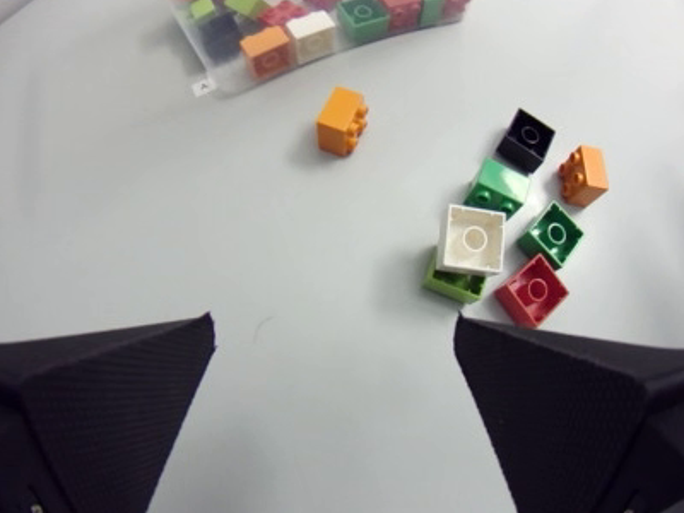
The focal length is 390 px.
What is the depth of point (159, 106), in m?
0.276
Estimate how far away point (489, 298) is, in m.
0.217
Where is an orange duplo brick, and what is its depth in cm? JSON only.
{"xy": [339, 125], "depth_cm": 22.6}
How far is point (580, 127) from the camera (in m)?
0.260
